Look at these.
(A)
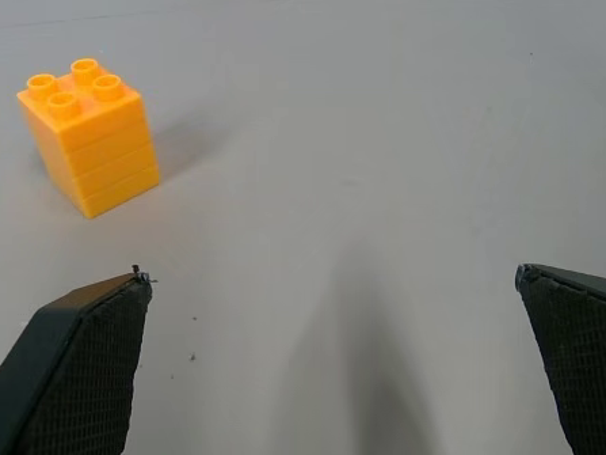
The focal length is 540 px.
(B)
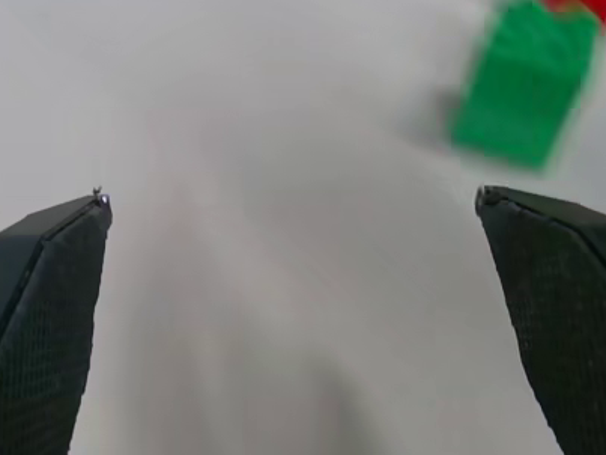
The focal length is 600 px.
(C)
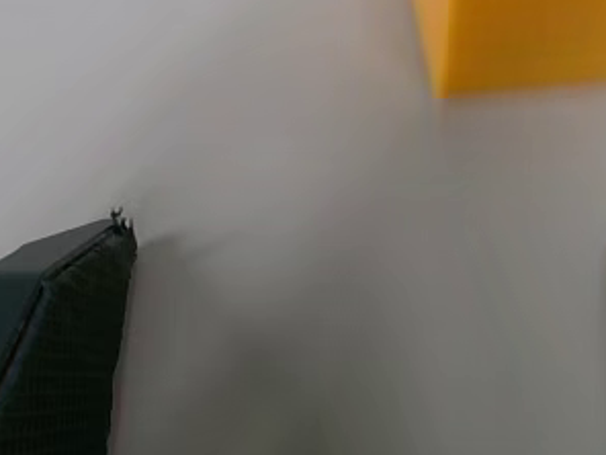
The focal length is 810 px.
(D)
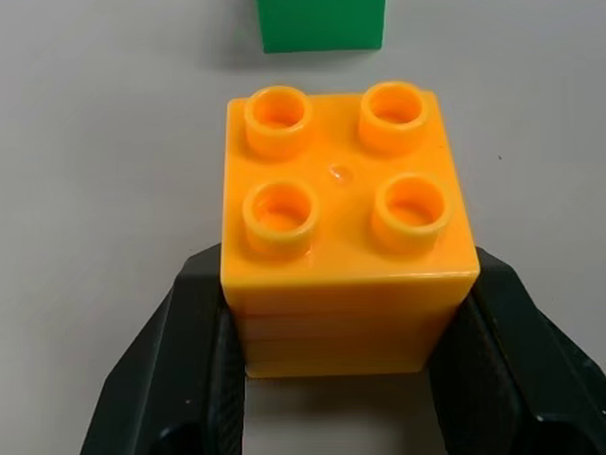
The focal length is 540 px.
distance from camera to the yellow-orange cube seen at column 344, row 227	7.2 cm.
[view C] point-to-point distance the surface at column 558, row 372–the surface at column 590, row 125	3.7 cm.
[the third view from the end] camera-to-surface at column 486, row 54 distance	17.1 cm.
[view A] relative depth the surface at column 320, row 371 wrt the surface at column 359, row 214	-4.9 cm.
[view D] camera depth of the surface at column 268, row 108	8.1 cm.
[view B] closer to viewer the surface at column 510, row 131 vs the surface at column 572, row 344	The surface at column 572, row 344.
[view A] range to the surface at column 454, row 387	14.2 cm.
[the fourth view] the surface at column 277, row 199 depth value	7.2 cm.
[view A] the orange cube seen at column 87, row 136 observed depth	17.6 cm.
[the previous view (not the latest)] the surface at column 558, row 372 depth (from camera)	9.4 cm.
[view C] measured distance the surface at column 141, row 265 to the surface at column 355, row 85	3.9 cm.
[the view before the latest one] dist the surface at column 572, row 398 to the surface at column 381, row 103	4.7 cm.
